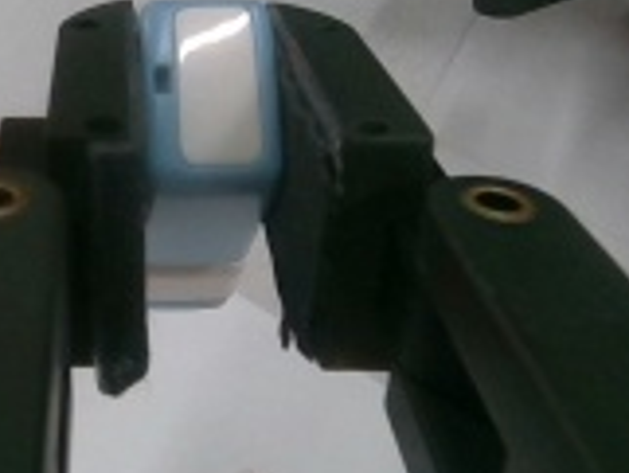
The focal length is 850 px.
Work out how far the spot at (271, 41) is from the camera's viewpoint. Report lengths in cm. about 10.7 cm
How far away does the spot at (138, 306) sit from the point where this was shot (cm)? about 8.8 cm
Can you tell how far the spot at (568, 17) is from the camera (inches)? about 15.2 in
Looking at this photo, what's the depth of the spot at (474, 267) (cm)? about 7.4 cm
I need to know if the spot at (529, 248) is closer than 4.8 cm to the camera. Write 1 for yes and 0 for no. 0
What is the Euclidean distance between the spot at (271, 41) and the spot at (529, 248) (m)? about 0.045 m
